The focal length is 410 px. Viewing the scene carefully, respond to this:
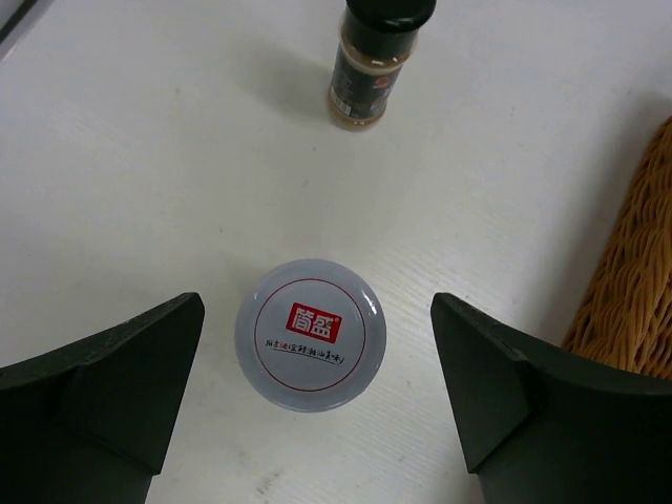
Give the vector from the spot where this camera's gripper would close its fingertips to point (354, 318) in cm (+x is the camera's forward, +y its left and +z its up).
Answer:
(1.3, -1.5, -0.8)

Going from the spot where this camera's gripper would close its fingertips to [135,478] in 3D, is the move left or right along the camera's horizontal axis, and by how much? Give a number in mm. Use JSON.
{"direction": "left", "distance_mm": 44}

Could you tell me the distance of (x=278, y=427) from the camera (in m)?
0.248

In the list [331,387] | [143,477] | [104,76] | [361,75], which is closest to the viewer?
[143,477]

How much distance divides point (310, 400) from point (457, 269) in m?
0.153

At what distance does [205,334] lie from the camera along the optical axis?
0.251 metres

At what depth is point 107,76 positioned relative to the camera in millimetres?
268

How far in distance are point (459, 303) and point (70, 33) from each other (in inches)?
11.94

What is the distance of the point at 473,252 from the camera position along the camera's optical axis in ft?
0.899

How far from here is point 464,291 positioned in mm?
270

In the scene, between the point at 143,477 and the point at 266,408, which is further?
the point at 266,408

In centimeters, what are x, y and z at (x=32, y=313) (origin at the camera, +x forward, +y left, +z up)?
(24.4, 17.8, -3.3)

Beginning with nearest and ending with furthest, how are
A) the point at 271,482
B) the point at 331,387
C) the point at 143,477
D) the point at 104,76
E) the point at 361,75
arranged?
1. the point at 143,477
2. the point at 331,387
3. the point at 361,75
4. the point at 271,482
5. the point at 104,76

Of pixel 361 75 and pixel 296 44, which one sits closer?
pixel 361 75

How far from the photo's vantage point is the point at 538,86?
295 millimetres

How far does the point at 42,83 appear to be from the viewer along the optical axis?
0.863 ft

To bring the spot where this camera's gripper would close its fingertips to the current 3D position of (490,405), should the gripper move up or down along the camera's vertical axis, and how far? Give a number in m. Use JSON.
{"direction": "down", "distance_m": 0.018}

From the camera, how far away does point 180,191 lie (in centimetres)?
26.2

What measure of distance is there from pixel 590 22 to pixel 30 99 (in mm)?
400

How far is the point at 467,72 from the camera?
0.292 metres

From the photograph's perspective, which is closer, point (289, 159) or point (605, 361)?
point (605, 361)

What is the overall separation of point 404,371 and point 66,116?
0.893ft

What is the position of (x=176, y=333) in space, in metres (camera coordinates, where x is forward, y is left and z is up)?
(0.129, 0.048, -0.024)

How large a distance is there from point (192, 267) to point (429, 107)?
7.63 inches

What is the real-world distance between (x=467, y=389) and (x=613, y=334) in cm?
16.8

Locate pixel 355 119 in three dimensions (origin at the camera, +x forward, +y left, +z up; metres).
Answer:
(0.265, -0.018, 0.090)

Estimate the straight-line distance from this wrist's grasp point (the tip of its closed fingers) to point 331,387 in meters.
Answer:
0.037
